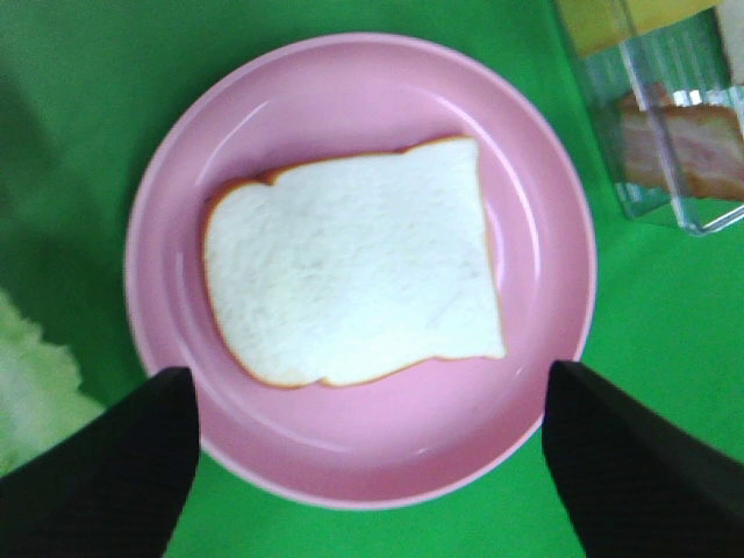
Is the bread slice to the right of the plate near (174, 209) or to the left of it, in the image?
right
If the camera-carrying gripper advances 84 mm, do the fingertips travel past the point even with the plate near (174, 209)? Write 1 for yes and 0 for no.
0
